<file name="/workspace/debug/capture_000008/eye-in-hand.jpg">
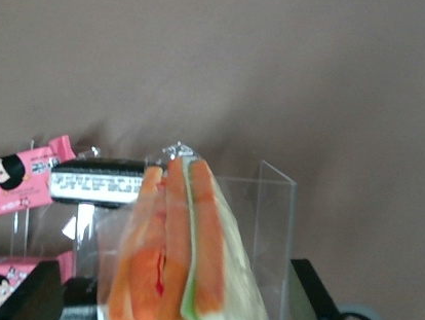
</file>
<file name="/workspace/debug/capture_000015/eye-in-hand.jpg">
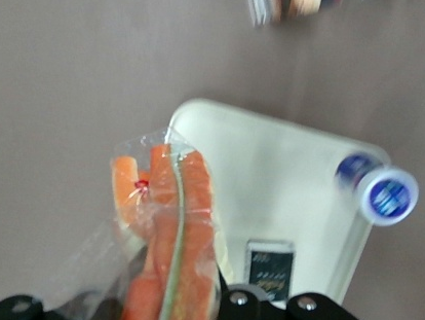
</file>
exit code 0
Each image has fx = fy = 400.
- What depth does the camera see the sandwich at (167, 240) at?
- 5.2 in.
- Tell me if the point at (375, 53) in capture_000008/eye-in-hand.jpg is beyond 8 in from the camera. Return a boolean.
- True
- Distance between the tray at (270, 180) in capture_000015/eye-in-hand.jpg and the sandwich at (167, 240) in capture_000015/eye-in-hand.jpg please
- 13.6 in.
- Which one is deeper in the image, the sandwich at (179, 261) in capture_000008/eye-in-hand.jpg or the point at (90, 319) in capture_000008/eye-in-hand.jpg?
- The point at (90, 319) in capture_000008/eye-in-hand.jpg.
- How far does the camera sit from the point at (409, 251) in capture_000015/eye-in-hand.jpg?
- 19.9 in.
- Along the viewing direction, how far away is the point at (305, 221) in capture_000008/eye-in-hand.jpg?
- 15.8 in.
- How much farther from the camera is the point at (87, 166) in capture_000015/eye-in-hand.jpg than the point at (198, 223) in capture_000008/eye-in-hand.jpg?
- 10.8 in.
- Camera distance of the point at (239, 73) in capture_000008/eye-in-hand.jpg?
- 15.4 in.
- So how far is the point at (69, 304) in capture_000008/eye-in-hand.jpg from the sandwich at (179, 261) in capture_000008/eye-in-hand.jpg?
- 5.7 in.
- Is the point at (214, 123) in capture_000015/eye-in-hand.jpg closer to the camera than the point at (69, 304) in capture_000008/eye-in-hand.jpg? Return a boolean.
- False
